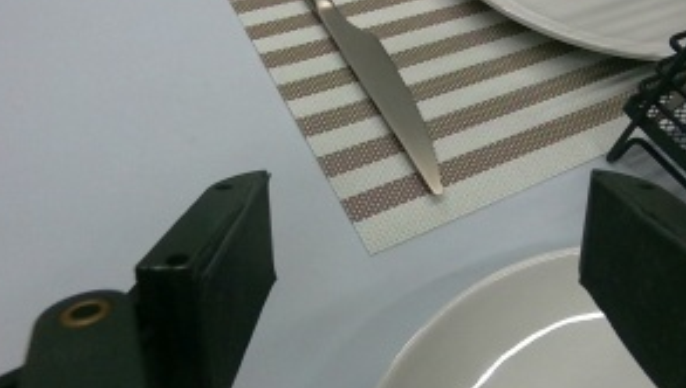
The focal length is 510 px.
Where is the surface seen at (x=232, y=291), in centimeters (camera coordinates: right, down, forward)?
(-1.7, 1.5, 8.1)

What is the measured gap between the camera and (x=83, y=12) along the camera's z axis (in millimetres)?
259

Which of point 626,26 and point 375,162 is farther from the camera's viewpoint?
point 626,26

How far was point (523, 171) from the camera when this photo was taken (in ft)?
0.68

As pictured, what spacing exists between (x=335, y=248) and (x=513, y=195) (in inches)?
2.98

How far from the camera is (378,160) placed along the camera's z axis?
209 millimetres

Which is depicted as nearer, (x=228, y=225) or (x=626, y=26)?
(x=228, y=225)

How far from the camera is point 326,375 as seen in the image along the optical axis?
16.3 centimetres

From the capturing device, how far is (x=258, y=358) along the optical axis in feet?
0.54

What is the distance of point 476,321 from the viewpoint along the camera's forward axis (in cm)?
15.3

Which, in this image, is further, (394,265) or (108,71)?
(108,71)

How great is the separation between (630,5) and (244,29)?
21.2 cm

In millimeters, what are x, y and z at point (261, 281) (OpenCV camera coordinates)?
(-15, 16, 96)

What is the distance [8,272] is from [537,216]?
191 millimetres

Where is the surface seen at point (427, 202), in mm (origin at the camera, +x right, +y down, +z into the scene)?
(34, 3, 199)

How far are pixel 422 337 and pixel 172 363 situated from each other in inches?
3.49

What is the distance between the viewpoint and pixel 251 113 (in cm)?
22.3

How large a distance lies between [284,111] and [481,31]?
114mm

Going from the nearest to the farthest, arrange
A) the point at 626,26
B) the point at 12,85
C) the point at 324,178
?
the point at 324,178
the point at 12,85
the point at 626,26

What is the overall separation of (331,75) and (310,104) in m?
0.02

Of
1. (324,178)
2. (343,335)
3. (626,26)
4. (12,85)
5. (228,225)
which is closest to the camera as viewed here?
(228,225)

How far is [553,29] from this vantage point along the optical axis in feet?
0.77

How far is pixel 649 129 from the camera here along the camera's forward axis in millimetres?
188
